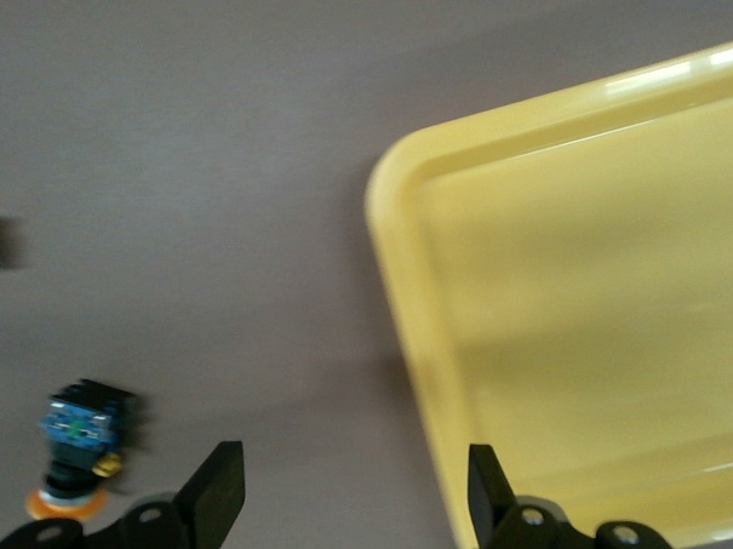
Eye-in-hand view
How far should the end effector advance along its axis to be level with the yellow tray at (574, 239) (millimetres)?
101 mm.
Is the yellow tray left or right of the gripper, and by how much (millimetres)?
113 mm right.
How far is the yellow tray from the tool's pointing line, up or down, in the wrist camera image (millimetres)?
78 mm up.
